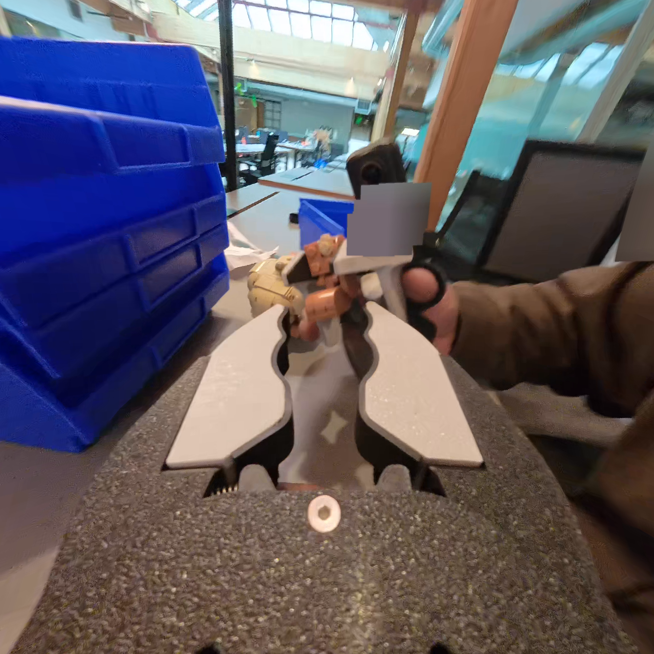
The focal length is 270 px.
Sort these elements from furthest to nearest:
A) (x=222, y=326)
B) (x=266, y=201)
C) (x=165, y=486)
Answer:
(x=266, y=201), (x=222, y=326), (x=165, y=486)

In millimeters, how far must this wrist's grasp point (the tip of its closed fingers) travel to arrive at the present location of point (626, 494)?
246

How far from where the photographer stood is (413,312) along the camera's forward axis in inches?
7.09

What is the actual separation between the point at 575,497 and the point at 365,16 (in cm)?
735.2

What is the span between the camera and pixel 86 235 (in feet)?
0.433

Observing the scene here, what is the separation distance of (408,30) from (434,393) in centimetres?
645.8

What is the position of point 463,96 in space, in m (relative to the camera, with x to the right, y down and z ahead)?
(0.613, -1.033, 1.232)

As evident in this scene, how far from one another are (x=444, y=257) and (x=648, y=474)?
1.453 meters

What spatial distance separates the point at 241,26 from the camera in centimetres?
499.8

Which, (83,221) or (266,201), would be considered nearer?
(83,221)

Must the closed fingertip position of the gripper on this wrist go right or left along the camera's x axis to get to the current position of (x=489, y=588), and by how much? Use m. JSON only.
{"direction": "right", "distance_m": 0.025}

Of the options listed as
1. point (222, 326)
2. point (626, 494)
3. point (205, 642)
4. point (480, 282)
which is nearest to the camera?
point (205, 642)

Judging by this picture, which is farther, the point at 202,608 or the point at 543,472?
the point at 543,472

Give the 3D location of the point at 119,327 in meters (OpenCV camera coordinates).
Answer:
(-0.118, 0.000, 0.156)

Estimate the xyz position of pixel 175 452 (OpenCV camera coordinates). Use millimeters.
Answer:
(-35, 29, 64)

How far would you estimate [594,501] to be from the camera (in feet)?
0.685

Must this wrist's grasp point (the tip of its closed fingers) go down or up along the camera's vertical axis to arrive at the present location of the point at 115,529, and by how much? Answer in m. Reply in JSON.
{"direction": "down", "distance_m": 0.047}

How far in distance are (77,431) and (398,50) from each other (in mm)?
6601

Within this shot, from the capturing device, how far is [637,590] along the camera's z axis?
0.514ft

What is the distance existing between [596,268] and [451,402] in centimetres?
35.5

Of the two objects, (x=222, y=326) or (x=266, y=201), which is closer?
(x=222, y=326)

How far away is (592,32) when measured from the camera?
2.965 m

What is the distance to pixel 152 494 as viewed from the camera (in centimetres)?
5.6

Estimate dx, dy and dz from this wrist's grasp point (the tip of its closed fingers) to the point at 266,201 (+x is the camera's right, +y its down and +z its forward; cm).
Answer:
(-27.0, -54.8, 107.8)

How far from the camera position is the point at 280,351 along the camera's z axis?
97mm

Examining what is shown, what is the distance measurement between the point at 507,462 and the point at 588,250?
2.679 feet

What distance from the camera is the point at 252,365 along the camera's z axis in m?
0.089
